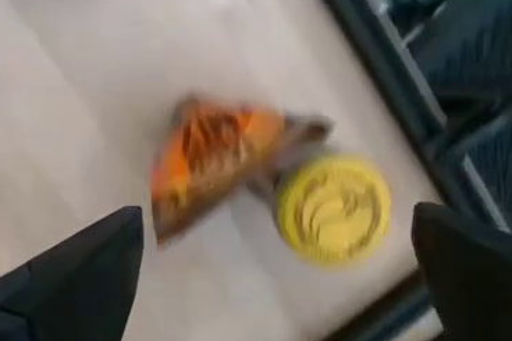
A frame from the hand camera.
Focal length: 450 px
If a waterline drawn on the image rose steadily from its bottom edge, which of the yellow-lidded jar or the packet at (210, 157) would it reach first? the yellow-lidded jar
In a horizontally flipped copy of this photo, which side would the yellow-lidded jar be on compared with the packet at (210, 157), left or right? left
If you read the image row by row starting at the top edge, which of the yellow-lidded jar or the packet at (210, 157) comes up first? the packet
If the packet at (210, 157) were pushed toward the right edge of the photo, would it get horizontally farther from the yellow-lidded jar? no
